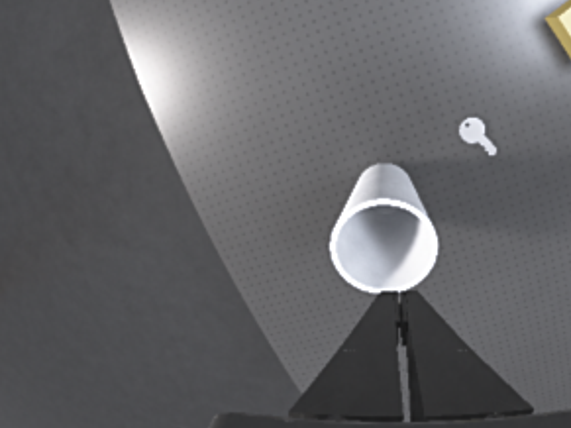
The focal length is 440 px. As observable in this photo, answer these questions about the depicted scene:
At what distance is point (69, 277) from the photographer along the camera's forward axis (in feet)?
4.967

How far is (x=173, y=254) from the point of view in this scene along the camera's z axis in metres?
1.346

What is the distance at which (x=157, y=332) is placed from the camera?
1509 mm

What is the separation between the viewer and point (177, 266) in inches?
53.59

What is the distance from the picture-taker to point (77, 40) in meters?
1.138

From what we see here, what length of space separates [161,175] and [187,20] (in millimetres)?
937

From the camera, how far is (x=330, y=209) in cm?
38.9

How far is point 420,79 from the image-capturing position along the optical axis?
0.327 metres

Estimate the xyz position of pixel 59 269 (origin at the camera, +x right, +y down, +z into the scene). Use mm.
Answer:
(-863, 226, 1512)

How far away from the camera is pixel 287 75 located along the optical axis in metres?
0.350

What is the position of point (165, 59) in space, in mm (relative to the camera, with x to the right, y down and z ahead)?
(-112, -135, 368)
